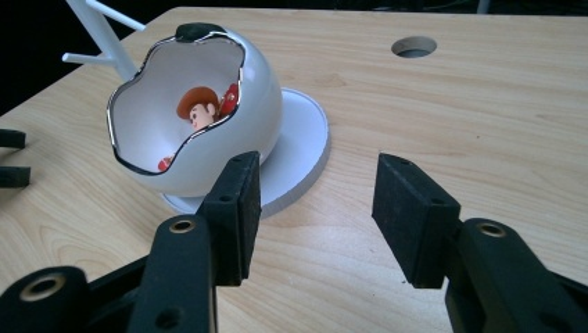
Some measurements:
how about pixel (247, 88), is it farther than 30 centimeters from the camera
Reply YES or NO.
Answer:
NO
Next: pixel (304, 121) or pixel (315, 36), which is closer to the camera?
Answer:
pixel (304, 121)
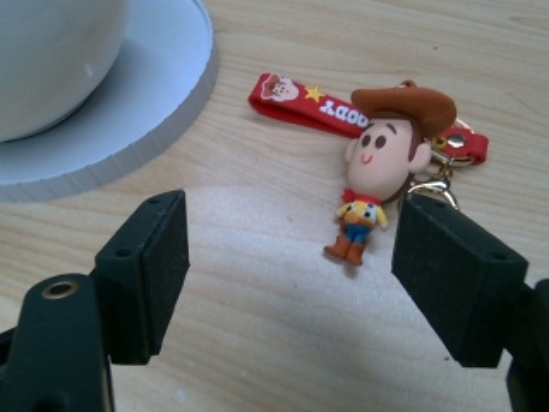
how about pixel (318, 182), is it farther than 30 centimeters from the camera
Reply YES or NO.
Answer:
NO
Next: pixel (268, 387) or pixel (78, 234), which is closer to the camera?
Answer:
pixel (268, 387)
